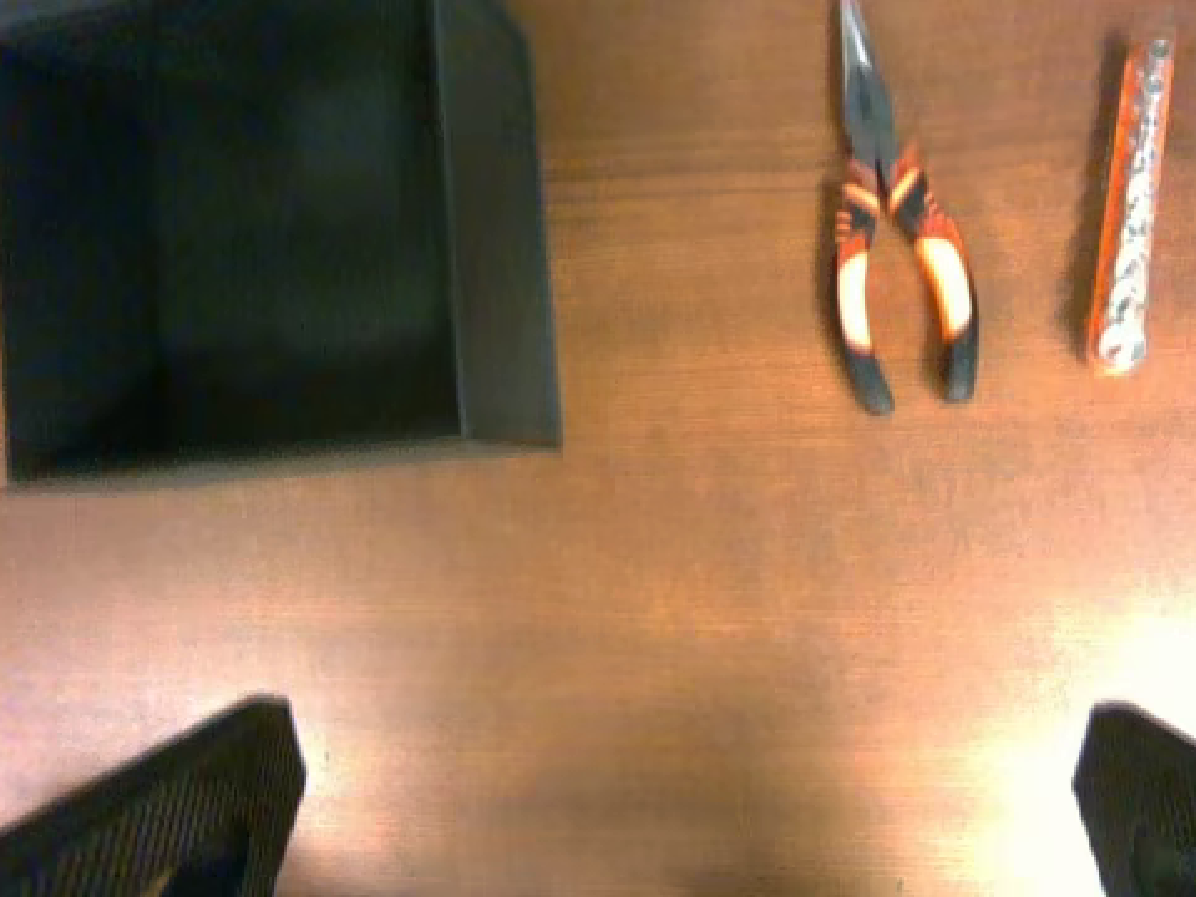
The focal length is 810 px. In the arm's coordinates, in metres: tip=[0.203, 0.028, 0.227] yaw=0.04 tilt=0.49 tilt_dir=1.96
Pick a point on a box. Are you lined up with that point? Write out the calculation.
Box: pixel (277, 295)
Going straight down, the gripper lands at: (797, 548)
Offset right in the image ≈ -0.244 m
Offset up in the image ≈ 0.114 m
Image right, in the arm's axes = (cos(yaw), sin(yaw)) = (cos(0.04), sin(0.04)) = (0.999, 0.040)
Image up, in the arm's axes = (-sin(yaw), cos(yaw)) = (-0.040, 0.999)
Move = offset right × image right + offset up × image up = -0.244 × (0.999, 0.040) + 0.114 × (-0.040, 0.999) = (-0.248, 0.104) m
Goal = tip + move = (0.203, 0.028) + (-0.248, 0.104) = (-0.045, 0.132) m
Distance to move = √((-0.248)² + 0.104²) = 0.269 m
Lined up (within 0.02 m)? 0.269 ≥ 0.02, so no
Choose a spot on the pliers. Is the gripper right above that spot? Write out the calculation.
Pliers: pixel (885, 175)
Going straight down, the gripper lands at: (797, 548)
Offset right in the image ≈ 0.036 m
Offset up in the image ≈ 0.152 m
Image right, in the arm's axes = (cos(yaw), sin(yaw)) = (cos(0.04), sin(0.04)) = (0.999, 0.040)
Image up, in the arm's axes = (-sin(yaw), cos(yaw)) = (-0.040, 0.999)
Move = offset right × image right + offset up × image up = 0.036 × (0.999, 0.040) + 0.152 × (-0.040, 0.999) = (0.030, 0.153) m
Goal = tip + move = (0.203, 0.028) + (0.030, 0.153) = (0.233, 0.181) m
Distance to move = √(0.030² + 0.153²) = 0.156 m
Lined up (within 0.02 m)? 0.156 ≥ 0.02, so no
